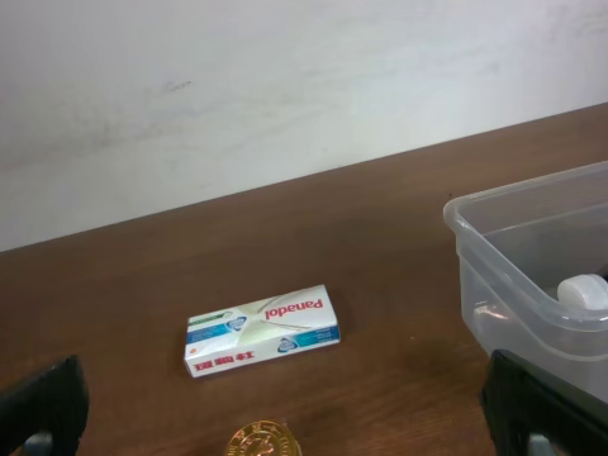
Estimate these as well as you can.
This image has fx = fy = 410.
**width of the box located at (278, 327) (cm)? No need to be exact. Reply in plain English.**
For the box located at (278, 327), the width is 5 centimeters.

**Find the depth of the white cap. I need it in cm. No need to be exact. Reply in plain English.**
The camera is separated from the white cap by 28 centimeters.

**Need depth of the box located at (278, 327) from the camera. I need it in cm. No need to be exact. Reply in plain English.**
The z-distance from the camera to the box located at (278, 327) is 33 centimeters.

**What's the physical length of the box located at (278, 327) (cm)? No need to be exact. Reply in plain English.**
Judging from the image, the box located at (278, 327) is about 12 centimeters long.

